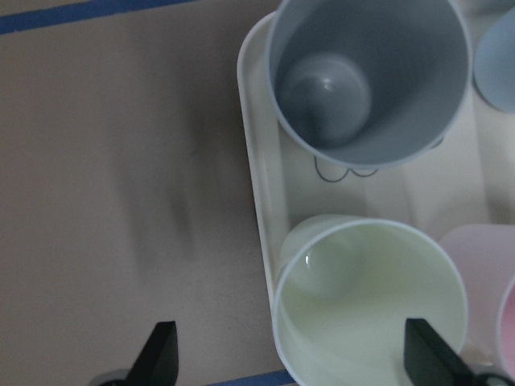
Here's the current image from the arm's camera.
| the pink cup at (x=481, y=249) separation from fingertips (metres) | 0.098 |
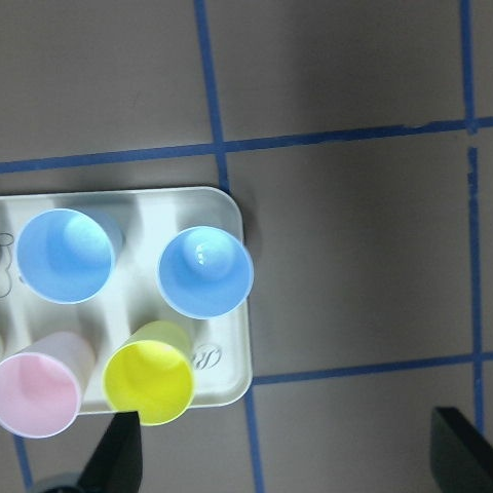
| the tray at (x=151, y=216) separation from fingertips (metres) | 0.318 |
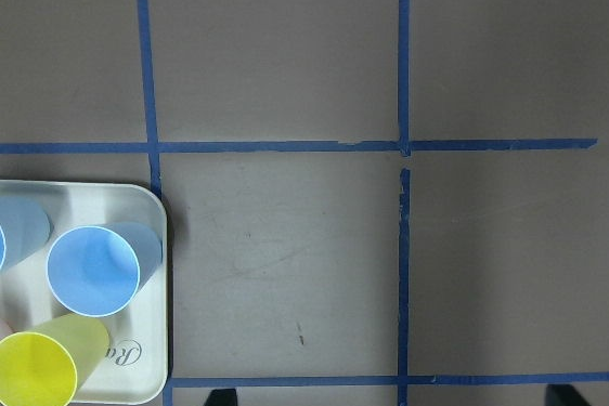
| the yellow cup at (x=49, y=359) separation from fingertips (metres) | 0.434 |
